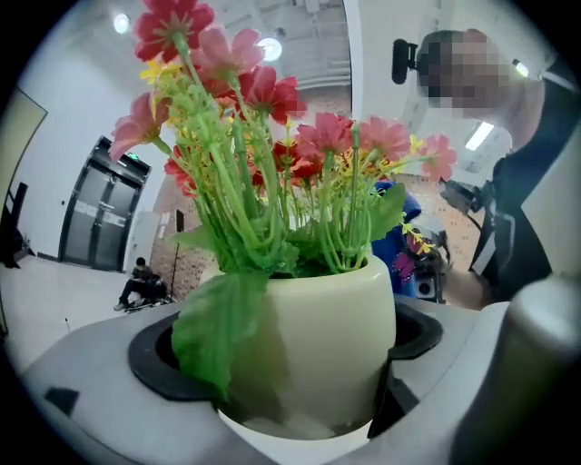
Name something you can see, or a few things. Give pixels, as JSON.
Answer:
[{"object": "pot", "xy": [313, 350]}]

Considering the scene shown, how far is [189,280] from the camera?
6.548ft

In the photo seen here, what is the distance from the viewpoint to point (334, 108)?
2216 mm

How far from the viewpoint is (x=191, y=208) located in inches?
95.83

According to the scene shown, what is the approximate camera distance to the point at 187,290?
1.96 m

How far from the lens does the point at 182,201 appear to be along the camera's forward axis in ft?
8.54

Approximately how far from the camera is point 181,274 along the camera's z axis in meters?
2.08
